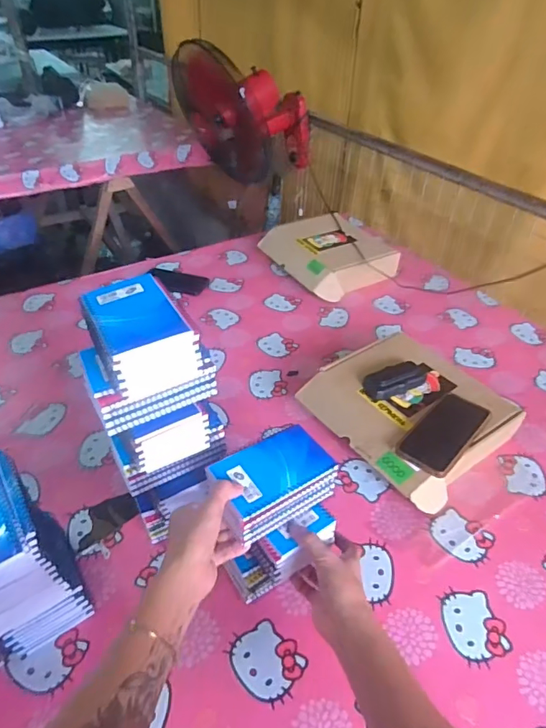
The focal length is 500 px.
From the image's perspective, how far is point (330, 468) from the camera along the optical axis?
0.590 metres

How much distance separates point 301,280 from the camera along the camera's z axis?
1237mm

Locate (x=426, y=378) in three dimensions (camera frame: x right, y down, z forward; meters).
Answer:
(0.269, 0.026, 0.865)

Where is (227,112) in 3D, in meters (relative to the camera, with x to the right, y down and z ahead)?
(-0.150, -0.824, 1.626)

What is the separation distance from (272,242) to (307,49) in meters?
1.262

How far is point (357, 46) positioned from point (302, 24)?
0.471 meters

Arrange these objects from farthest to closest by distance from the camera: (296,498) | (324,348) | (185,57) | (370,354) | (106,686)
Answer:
(185,57), (324,348), (370,354), (296,498), (106,686)

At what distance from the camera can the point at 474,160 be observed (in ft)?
4.956

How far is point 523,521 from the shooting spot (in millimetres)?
738

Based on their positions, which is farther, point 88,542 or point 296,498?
point 88,542

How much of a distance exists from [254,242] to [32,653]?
1.107 metres

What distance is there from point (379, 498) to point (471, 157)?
3.984 ft

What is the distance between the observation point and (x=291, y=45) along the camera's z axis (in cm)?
220.9

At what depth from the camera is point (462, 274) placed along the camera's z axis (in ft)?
4.496

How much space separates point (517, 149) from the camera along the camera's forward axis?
1395 mm

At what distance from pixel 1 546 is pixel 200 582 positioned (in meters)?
0.201

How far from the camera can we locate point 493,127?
1.437 metres

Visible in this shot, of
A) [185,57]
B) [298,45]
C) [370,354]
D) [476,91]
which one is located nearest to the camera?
[370,354]

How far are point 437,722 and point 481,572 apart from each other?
0.308 meters

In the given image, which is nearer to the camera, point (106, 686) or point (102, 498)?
point (106, 686)

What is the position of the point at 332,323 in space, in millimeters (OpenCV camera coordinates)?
(137, -94, 1142)

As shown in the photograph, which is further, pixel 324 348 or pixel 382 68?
pixel 382 68

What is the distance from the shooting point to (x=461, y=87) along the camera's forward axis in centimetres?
149.7
